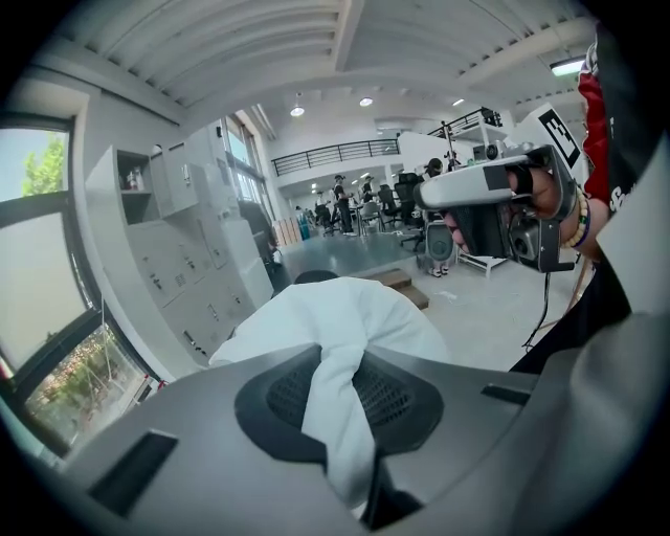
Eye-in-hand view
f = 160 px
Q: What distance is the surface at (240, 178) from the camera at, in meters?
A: 3.594 m.
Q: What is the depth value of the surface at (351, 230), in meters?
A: 5.174 m.
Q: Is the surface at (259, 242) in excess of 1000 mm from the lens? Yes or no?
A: Yes.
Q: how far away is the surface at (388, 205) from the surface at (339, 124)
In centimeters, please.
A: 415.5 cm.
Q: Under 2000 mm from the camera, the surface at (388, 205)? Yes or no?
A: No.
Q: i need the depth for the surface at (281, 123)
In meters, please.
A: 4.749 m.
